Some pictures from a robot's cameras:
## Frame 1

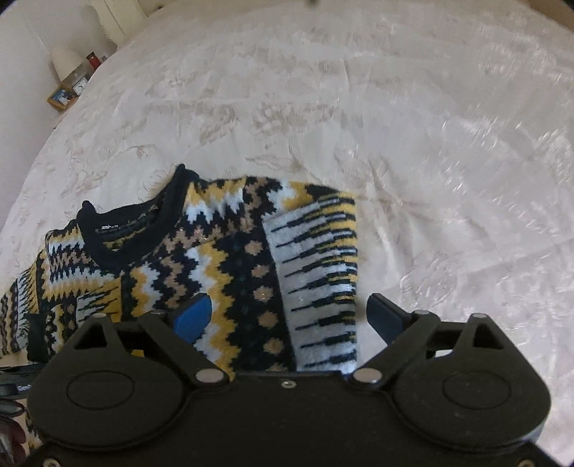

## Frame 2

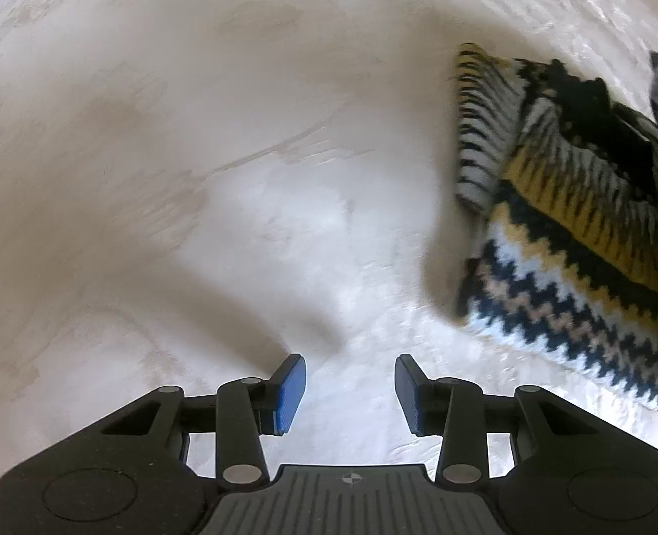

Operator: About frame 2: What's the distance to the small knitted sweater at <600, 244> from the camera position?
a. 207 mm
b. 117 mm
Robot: a
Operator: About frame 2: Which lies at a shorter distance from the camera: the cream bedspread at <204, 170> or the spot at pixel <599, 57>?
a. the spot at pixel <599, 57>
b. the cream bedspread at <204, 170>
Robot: b
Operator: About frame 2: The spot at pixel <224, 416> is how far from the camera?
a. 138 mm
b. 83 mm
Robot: b
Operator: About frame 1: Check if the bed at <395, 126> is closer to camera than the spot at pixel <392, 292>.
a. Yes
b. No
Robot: b
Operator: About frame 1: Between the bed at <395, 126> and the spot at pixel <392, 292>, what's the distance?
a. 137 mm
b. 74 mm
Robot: a
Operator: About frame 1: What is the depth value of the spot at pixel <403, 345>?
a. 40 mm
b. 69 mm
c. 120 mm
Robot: b
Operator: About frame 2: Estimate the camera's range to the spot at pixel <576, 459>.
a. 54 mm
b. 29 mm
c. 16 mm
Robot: a
